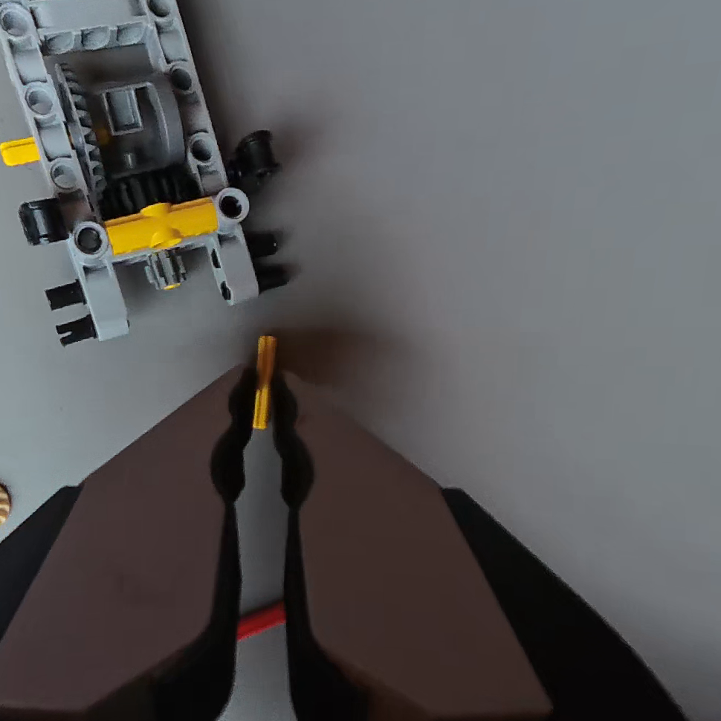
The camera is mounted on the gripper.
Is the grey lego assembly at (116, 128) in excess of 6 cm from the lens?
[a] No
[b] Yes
b
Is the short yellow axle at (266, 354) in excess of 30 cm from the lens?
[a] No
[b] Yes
a
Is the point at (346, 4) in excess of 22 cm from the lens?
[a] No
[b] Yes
a
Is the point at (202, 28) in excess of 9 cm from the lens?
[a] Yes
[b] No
a
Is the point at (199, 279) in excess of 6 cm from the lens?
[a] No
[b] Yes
b
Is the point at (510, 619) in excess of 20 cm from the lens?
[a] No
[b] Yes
a
